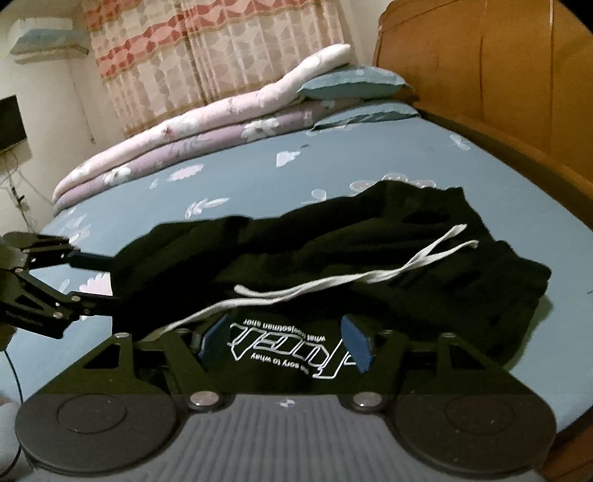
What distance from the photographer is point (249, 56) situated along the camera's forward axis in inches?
81.22

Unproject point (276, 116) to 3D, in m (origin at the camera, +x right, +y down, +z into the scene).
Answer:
(-0.040, -0.554, 1.028)

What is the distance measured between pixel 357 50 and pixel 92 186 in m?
2.374

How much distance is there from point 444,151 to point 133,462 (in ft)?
2.422

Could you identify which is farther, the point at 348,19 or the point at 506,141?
the point at 348,19

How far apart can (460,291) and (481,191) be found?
28.1cm

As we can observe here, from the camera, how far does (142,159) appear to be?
1144 mm

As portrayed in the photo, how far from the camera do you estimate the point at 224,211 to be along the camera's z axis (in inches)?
21.58

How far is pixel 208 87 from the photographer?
2262mm

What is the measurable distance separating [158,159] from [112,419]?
4.244 ft

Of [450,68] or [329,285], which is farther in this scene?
[450,68]

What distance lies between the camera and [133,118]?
2442 mm

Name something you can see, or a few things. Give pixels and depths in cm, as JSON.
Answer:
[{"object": "printed text", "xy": [281, 349], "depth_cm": 21.9}]

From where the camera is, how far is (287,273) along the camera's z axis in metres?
0.287

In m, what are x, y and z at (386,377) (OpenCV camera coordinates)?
(0.026, 0.032, 0.064)

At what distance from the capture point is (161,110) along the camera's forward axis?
7.869ft

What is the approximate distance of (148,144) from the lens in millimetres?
1126

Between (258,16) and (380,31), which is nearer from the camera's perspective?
(380,31)
